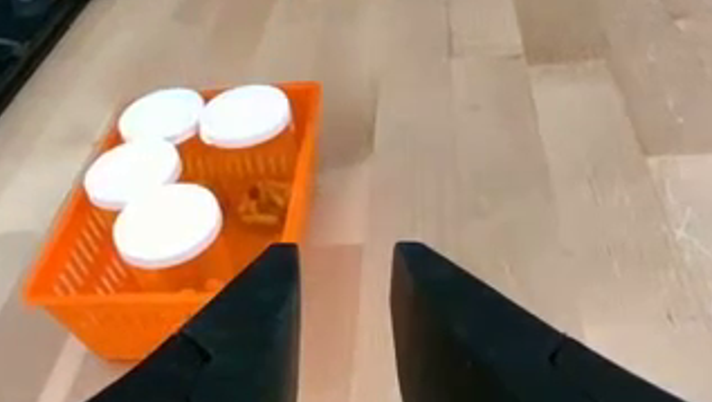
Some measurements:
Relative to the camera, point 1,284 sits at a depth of 0.37 m.
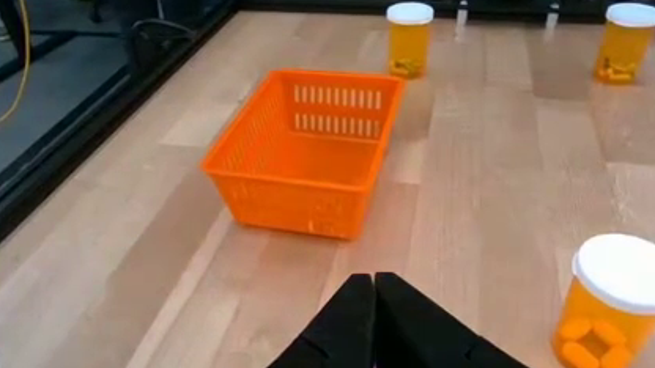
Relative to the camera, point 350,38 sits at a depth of 0.63 m.
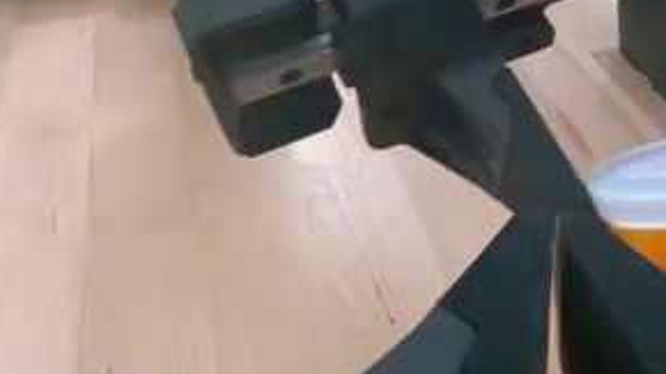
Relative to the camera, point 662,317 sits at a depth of 0.07 m.
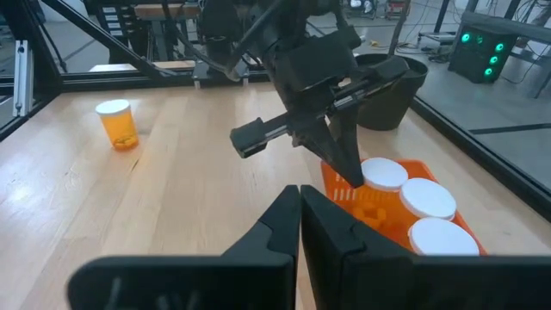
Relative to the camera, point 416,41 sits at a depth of 3.68 m.
